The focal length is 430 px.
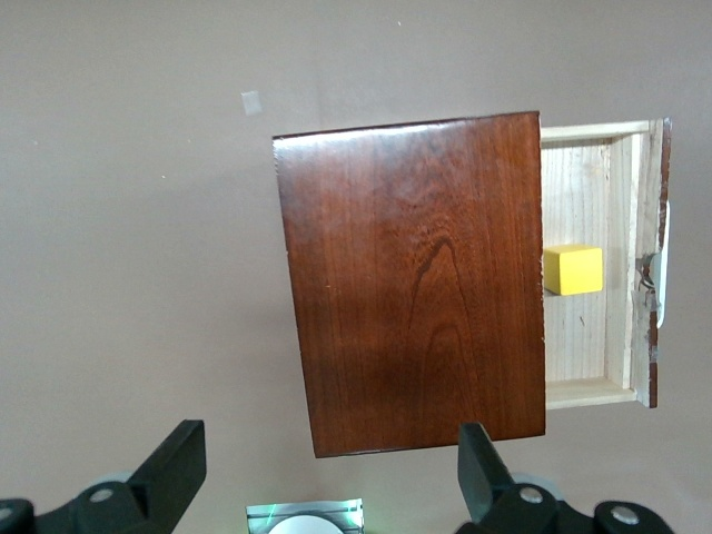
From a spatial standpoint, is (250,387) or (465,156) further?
(250,387)

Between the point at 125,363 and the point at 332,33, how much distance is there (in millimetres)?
579

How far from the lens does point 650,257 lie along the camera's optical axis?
47.0 cm

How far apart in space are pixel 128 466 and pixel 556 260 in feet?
2.372

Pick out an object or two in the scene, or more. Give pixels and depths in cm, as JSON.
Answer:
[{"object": "box", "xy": [412, 279], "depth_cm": 43.7}, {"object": "block", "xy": [572, 269], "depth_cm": 47.7}, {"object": "drawer", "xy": [584, 346], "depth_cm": 54.7}]

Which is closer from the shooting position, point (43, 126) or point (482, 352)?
point (482, 352)

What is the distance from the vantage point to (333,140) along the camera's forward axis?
0.412 meters

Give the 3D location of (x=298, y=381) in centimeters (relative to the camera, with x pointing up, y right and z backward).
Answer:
(-17.2, -9.6, -67.9)

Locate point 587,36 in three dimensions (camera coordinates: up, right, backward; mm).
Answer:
(325, 315, -588)

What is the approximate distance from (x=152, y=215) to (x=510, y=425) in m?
0.554

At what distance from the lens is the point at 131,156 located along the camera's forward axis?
613 millimetres

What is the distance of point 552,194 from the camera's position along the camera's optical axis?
0.510 m

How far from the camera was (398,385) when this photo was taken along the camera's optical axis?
1.501 ft

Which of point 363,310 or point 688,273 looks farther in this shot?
point 688,273

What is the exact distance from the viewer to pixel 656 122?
0.442 meters

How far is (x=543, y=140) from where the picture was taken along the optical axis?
0.459 meters

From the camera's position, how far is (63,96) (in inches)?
23.49

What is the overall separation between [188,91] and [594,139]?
1.743 feet
